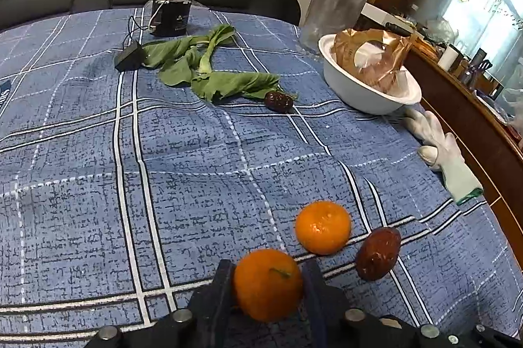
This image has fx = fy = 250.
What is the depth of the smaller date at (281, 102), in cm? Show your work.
True size ≈ 2.8 cm
Endpoints: (264, 97), (293, 106)
Size in the image = √((293 − 264)² + (106 − 97)²) = 30 px
Depth = focal length × true size ÷ size in the image = 250 × 2.8 ÷ 30 = 23.3 cm
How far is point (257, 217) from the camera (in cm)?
15.2
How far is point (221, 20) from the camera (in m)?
0.37
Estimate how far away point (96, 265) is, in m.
0.10
